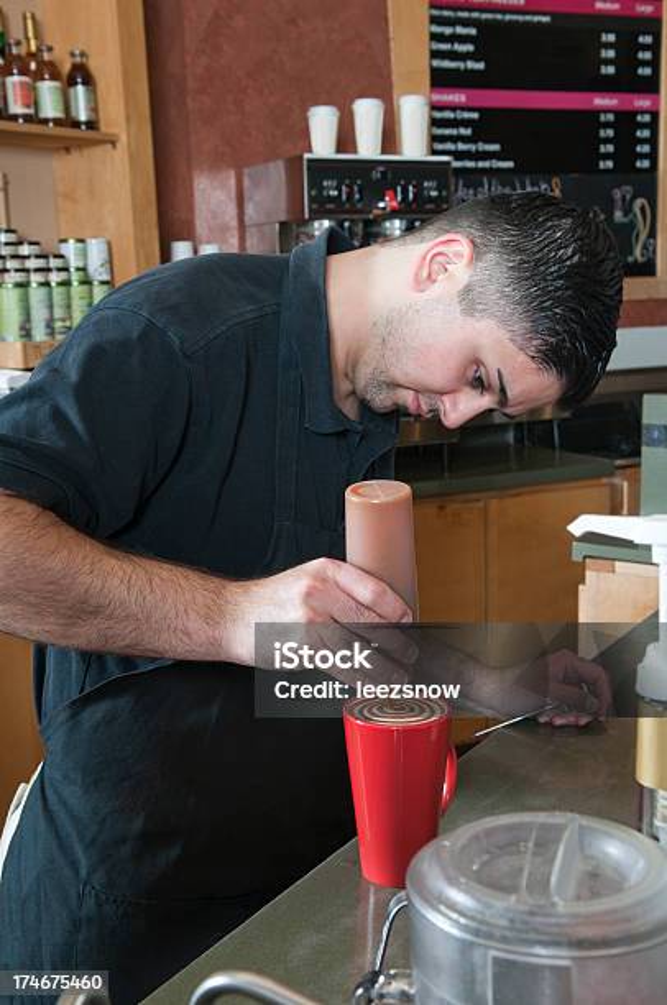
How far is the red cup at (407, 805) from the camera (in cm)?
86.5
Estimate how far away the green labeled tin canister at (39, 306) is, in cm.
259.2
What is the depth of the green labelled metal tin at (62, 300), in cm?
262.5
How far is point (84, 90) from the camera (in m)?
2.703
